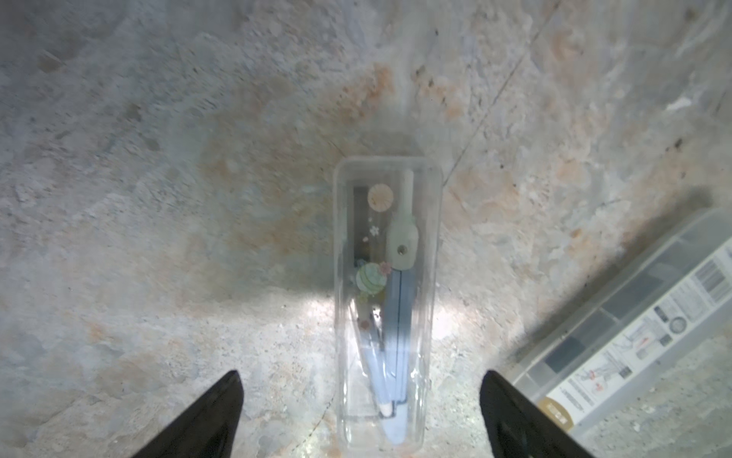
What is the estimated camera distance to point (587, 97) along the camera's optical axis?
112mm

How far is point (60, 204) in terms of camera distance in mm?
115

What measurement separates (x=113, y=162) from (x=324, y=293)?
0.108m

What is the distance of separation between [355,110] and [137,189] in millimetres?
103

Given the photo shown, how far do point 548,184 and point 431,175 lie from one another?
5.5cm

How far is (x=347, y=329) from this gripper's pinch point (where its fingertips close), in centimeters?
3.8

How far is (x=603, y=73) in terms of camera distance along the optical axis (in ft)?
0.362

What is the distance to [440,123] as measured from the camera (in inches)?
4.43

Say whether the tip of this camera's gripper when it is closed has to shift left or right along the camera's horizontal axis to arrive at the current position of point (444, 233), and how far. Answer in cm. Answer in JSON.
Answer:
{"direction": "right", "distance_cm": 3.9}

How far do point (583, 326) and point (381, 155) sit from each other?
0.402 ft

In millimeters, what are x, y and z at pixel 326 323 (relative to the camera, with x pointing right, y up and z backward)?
(-18, -43, -131)

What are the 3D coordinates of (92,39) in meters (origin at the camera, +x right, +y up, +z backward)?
(-0.107, 0.072, -0.102)

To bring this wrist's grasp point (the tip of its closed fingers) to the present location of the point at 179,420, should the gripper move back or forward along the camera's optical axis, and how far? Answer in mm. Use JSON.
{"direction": "back", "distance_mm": 26}

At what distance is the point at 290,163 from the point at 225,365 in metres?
0.104

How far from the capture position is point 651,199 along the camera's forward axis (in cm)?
12.3

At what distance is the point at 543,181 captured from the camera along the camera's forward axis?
0.391 ft

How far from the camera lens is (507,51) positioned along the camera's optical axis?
0.107 m

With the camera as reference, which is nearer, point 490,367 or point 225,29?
point 225,29

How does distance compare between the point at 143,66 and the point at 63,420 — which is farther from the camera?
the point at 63,420

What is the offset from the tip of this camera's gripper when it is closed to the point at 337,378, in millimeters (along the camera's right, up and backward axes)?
(-13, -23, -43)

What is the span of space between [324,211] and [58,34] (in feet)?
0.401

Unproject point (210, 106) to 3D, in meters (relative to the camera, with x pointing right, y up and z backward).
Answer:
(-0.064, 0.050, -0.109)

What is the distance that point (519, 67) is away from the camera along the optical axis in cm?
10.9

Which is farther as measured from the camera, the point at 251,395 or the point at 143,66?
the point at 251,395

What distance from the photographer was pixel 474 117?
4.42 inches
